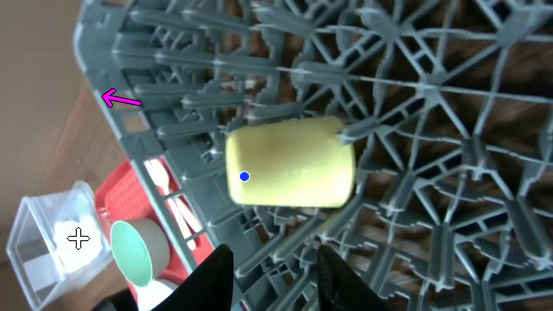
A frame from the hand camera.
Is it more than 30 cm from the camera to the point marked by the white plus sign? Yes
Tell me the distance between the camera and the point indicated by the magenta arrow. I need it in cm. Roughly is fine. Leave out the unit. 32
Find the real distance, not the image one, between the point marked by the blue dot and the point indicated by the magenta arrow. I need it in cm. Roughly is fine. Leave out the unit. 23
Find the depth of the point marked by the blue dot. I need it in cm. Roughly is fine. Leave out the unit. 20
